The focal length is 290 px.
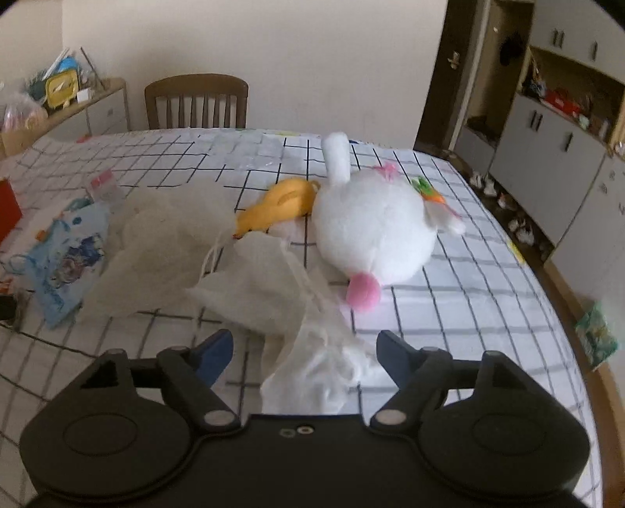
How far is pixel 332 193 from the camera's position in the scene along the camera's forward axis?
0.724 feet

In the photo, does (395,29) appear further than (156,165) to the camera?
Yes

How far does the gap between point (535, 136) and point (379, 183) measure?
2.231 m

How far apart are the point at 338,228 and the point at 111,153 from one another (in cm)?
44.4

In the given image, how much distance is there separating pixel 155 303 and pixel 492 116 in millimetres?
3092

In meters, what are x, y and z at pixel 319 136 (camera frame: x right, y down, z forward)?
(0.022, -0.233, 0.487)

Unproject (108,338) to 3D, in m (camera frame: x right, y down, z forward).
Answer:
(-0.150, 0.055, 0.177)

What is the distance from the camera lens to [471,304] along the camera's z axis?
0.239 meters

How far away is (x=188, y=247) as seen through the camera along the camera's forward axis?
0.729 ft

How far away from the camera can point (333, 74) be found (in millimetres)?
962

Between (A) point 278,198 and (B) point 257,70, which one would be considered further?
(B) point 257,70

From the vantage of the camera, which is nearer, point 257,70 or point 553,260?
point 257,70

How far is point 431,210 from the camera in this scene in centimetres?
20.0

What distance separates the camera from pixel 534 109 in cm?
141.0

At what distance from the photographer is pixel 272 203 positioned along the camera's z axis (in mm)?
283

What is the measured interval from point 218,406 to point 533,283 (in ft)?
1.191

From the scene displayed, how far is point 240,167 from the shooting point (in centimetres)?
37.6

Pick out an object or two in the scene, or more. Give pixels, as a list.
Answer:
- cabinets (547,136)
